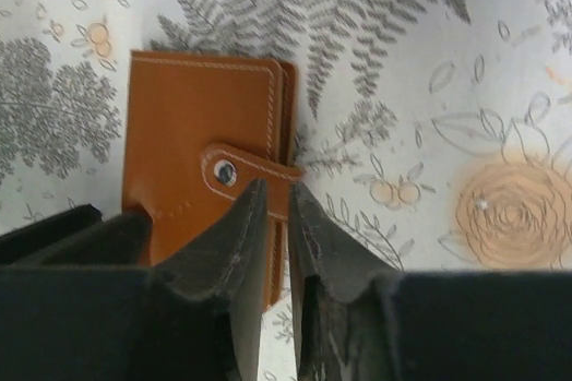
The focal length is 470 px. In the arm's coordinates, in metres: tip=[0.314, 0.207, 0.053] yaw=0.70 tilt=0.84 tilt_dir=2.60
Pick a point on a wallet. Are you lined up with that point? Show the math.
Wallet: pixel (209, 102)
Spot straight below the gripper: (319, 168)
Error right in the image ~ -0.039 m
Error up in the image ~ 0.028 m
Image right, in the arm's axes = (cos(yaw), sin(yaw)) = (cos(0.70), sin(0.70)) = (0.765, 0.644)
Image up, in the arm's axes = (-sin(yaw), cos(yaw)) = (-0.644, 0.765)
Move = error right * image right + error up * image up = -0.039 * (0.765, 0.644) + 0.028 * (-0.644, 0.765) = (-0.048, -0.004) m
Goal = tip + move = (0.314, 0.207) + (-0.048, -0.004) = (0.266, 0.203) m
Distance to move = sqrt((-0.048)**2 + (-0.004)**2) = 0.048 m
Lined up (within 0.02 m)? 0.048 >= 0.02, so no
